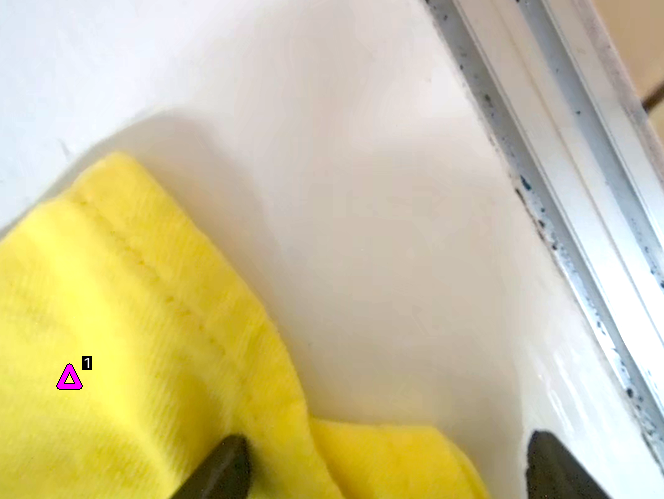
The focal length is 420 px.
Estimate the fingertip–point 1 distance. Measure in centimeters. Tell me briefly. The fingertips are 7.3 centimeters from point 1.
